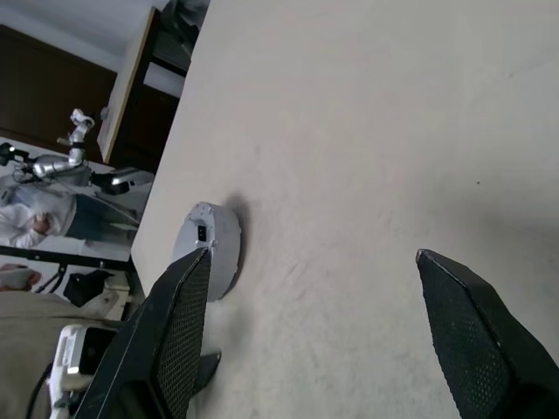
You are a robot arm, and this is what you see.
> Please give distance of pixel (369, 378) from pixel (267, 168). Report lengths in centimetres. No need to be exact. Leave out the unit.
20
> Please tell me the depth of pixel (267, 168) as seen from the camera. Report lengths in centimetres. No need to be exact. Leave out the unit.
31
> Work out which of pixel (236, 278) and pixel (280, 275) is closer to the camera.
pixel (280, 275)
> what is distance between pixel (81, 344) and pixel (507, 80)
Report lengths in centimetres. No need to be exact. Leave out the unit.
33
